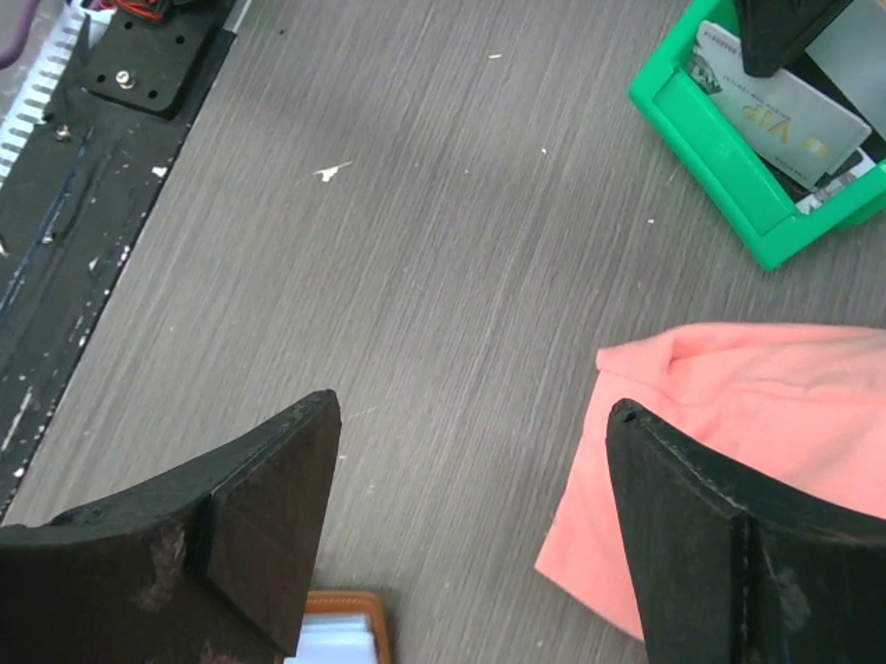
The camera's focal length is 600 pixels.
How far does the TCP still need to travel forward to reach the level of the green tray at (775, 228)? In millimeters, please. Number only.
134
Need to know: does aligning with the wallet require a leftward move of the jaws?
yes
